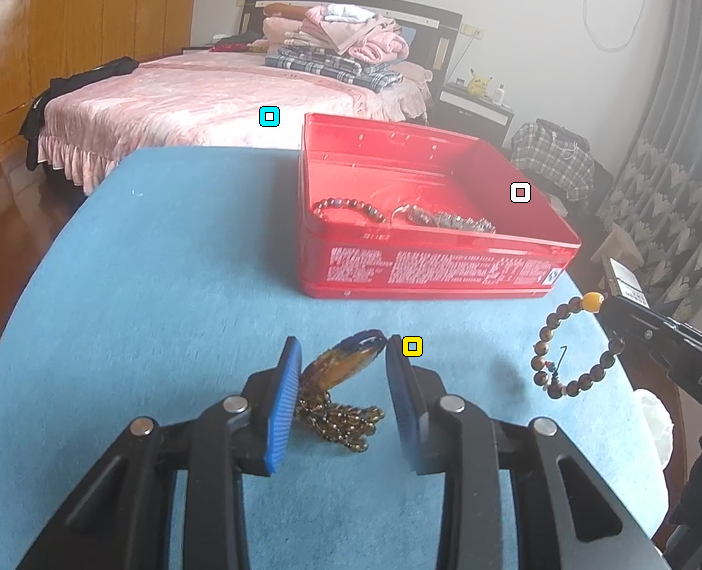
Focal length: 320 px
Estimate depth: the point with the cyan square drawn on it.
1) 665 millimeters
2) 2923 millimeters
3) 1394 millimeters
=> 1
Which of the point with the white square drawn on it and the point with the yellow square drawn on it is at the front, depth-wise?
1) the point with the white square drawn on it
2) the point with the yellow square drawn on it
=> 2
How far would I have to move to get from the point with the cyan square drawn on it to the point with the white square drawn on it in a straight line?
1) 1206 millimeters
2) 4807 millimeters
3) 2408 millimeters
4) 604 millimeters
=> 4
